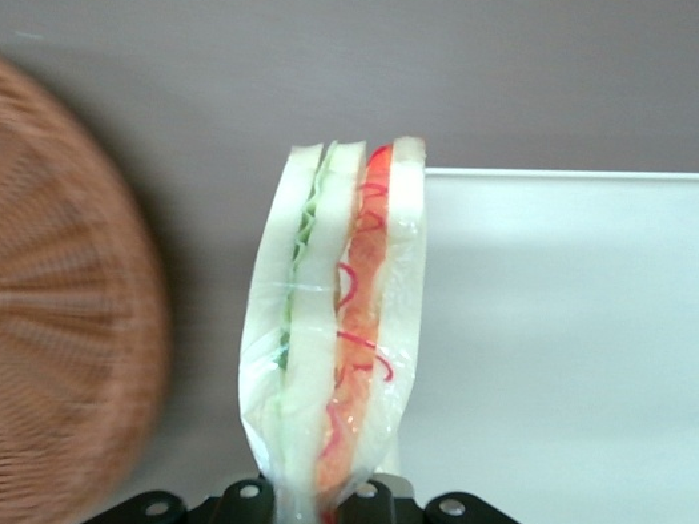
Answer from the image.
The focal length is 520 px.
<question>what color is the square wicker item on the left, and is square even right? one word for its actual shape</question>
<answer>Round</answer>
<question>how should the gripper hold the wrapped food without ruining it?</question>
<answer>Grip it lightly and evenly so the soft bread doesn't get crushed.</answer>
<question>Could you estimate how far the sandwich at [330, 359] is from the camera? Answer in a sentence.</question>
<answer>Seen from the camera, the sandwich at [330, 359] lies at a depth of 126 mm.</answer>
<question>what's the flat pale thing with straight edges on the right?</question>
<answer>It looks like a white rectangular tray.</answer>
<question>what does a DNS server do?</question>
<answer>Translates domain names to IP addresses</answer>
